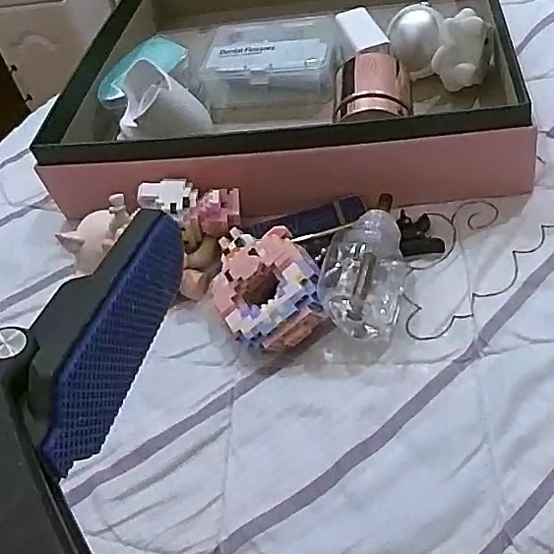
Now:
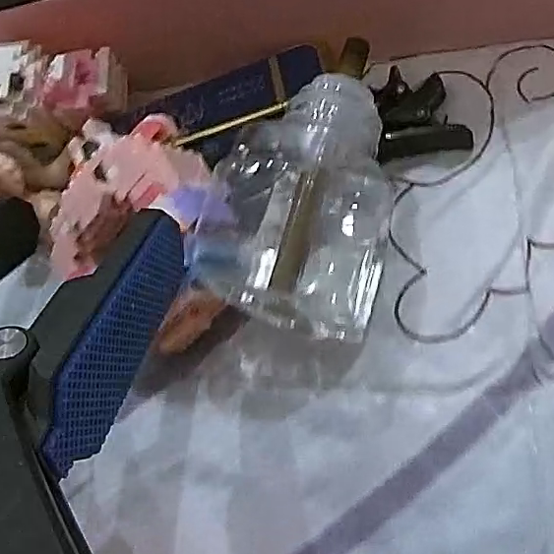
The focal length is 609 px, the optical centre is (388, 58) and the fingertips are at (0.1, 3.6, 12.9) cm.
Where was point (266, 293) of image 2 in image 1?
[345, 314]
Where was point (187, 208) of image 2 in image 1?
[307, 269]
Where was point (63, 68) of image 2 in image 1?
[217, 198]
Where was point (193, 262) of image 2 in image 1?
[308, 294]
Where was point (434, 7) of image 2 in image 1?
[425, 180]
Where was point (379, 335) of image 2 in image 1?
[397, 338]
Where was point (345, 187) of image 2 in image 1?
[382, 266]
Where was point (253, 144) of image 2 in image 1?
[342, 241]
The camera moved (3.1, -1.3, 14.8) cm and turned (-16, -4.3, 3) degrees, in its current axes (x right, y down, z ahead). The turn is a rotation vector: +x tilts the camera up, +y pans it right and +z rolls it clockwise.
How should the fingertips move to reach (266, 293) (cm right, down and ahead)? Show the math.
Match in image 1: (345, 314)
Lens distortion: too large to triangulate
Estimated depth ≈ 11.9 cm
Right of the camera ≈ -2.6 cm
Down from the camera ≈ 4.9 cm
Offset = (right, down, depth) − fingertips = (-2.6, 4.9, 11.9) − (0.1, 3.6, 12.9) = (-2.7, 1.3, -1.0) cm
Between the fingers? maybe
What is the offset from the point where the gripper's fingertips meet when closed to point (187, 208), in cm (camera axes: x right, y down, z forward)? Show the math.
Match in image 1: (307, 269)
Lens distortion: noticeable, but triangulation still works here
With the camera's turn undone = (307, 269) rotated by (16, 4.3, -3) degrees = (363, 93)
Parallax in x = 363 − 187 = 176 px
Pixels from centre = 363 − 388 = -25 px
Depth = (focal length × move right − pixels from centre × move ahead) / parallax = (609 × 3.1 − (-25) × 14.8) / 176 = (1887.9 − (-370)) / 176 = 2257.9 / 176 = 12.8 cm
Right of the camera ≈ -4.5 cm
Down from the camera ≈ 3.3 cm
Offset = (right, down, depth) − fingertips = (-4.5, 3.3, 12.8) − (0.1, 3.6, 12.9) = (-4.6, -0.3, -0.1) cm
Between the fingers? maybe
